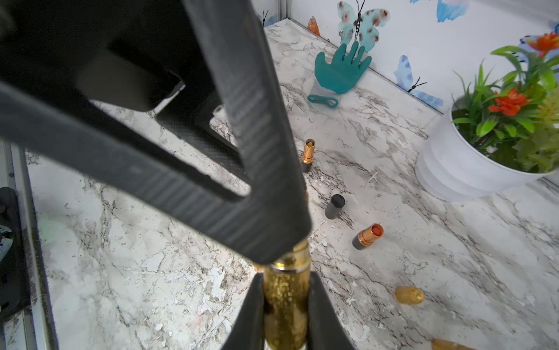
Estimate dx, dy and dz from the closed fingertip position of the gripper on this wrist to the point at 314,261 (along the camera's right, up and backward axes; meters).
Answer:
(0.047, -0.065, -0.180)

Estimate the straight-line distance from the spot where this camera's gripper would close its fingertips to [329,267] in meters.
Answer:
0.202

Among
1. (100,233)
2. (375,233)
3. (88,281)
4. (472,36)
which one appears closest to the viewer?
(375,233)

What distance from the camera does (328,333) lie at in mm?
61

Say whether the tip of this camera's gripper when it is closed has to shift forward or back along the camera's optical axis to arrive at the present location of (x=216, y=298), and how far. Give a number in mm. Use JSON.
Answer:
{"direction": "forward", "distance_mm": 158}

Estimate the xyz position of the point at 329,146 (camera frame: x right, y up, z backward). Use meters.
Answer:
(0.093, 0.048, -0.375)

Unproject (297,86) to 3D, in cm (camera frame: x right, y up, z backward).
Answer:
(4.0, 19.0, -45.8)

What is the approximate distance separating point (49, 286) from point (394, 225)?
48.8 cm

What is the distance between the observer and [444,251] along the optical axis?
28.4cm

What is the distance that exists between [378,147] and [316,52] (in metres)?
0.311

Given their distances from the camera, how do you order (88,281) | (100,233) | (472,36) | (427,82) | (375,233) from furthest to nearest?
(427,82) → (472,36) → (100,233) → (88,281) → (375,233)

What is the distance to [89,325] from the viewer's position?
0.782 feet

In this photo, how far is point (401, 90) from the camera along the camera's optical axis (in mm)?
491

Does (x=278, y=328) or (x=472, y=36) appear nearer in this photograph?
(x=278, y=328)

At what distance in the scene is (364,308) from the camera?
9.84 inches

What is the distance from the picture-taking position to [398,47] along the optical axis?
45.7cm

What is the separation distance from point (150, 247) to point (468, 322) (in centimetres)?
43.0

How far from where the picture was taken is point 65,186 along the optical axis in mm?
327

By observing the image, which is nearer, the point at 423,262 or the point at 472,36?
the point at 423,262

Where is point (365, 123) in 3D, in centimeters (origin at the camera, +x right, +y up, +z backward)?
(17.5, 9.6, -40.5)

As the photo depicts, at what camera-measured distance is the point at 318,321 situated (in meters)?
0.066

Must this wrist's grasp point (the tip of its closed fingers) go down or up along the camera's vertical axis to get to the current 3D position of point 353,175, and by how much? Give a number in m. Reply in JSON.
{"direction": "up", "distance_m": 0.048}

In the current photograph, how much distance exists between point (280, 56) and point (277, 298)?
554 millimetres

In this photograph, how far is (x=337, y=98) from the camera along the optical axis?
0.437 meters

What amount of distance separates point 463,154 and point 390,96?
0.817 ft

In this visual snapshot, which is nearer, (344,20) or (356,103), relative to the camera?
(356,103)
